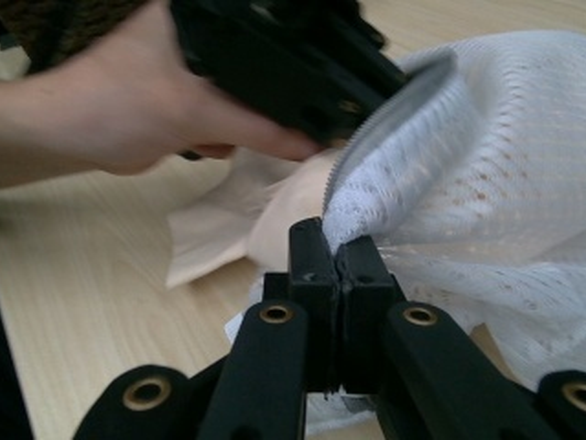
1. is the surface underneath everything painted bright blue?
no, it's a light wood-look surface.
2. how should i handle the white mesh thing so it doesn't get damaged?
hold it gently, don't yank the mesh
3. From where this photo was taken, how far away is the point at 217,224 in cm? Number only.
24.1
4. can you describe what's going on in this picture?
a black gripper is pinching the edge of a white mesh item with a zipper, over a light wood-look surface. a person's hand is holding another black device at the upper left, and some pale beige fabric lies in between.
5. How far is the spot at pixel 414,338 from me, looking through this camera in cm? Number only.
6.3
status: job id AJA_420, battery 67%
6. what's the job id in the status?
AJA_420
